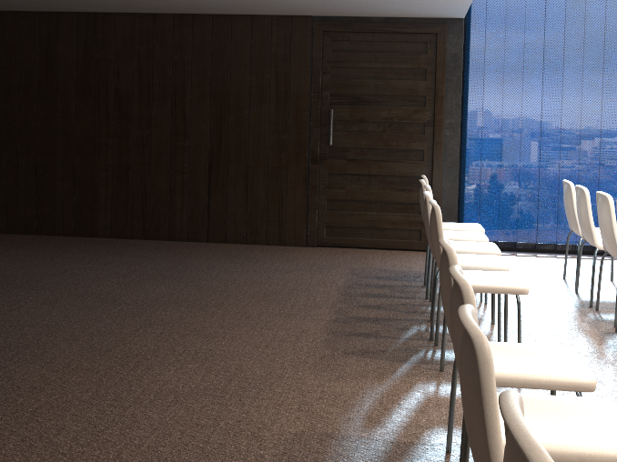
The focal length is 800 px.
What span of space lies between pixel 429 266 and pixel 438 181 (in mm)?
2344

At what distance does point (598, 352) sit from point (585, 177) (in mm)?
3928

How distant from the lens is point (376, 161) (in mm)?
8382

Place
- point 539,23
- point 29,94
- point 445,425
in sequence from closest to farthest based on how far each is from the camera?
point 445,425 → point 539,23 → point 29,94

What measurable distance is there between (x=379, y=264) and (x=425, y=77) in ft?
6.82

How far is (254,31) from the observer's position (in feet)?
27.3

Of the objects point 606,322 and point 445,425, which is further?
point 606,322

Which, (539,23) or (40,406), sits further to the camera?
(539,23)

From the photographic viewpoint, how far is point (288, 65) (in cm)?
834

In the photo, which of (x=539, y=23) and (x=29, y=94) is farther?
(x=29, y=94)

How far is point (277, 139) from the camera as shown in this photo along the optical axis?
8.45 meters

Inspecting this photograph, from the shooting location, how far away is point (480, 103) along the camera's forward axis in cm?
839

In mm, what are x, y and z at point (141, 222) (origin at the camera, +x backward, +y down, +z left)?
(-8759, -103, 1814)

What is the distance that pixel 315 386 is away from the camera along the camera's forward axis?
408 cm

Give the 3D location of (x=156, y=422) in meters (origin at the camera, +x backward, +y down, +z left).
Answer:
(-3.57, 0.82, 0.66)

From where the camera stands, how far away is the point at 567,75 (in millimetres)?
8205

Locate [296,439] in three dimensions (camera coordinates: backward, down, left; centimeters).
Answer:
(-341, 86, 5)

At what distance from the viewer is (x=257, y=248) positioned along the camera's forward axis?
330 inches

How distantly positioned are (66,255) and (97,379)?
12.6ft

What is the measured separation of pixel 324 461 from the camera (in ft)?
10.5

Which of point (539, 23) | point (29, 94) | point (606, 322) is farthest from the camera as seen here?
point (29, 94)

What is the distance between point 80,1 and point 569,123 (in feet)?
16.9

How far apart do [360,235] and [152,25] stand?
125 inches
